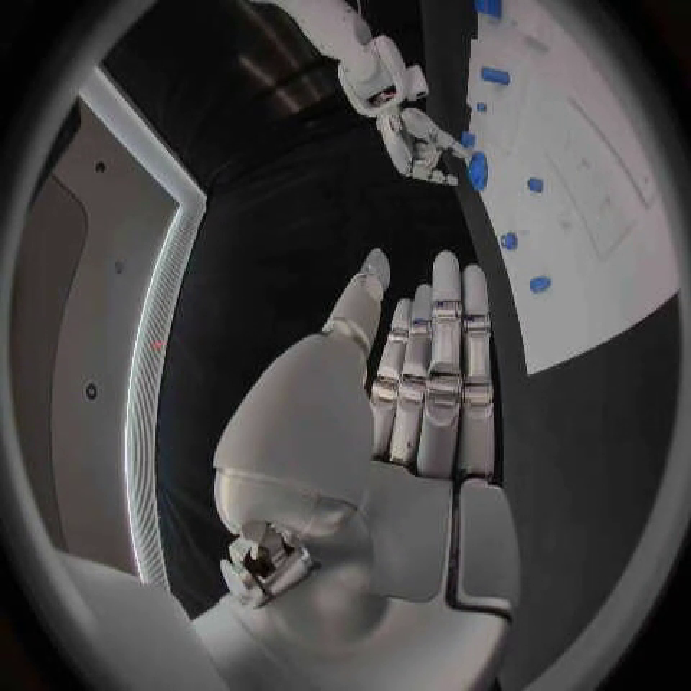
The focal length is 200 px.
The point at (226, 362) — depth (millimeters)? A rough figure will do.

853

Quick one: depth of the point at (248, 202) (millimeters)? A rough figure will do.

1175

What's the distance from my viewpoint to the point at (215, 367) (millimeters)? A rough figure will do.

867

